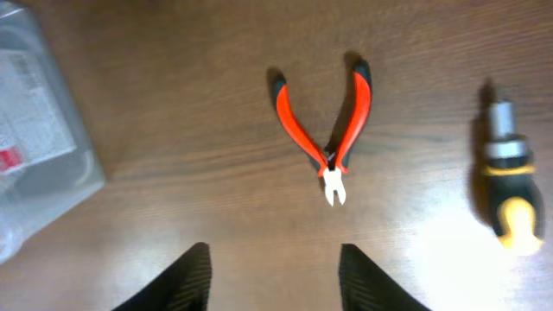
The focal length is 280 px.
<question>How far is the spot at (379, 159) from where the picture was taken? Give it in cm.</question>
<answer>22.0</answer>
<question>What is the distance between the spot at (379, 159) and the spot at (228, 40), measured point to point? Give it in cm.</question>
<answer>14.9</answer>
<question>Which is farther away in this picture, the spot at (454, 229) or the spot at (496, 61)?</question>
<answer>spot at (454, 229)</answer>
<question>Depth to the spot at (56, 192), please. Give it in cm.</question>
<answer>21.2</answer>
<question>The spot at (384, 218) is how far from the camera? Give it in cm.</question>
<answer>23.4</answer>
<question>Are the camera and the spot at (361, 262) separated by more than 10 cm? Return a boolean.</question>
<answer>False</answer>
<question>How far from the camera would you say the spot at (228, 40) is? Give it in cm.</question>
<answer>21.2</answer>
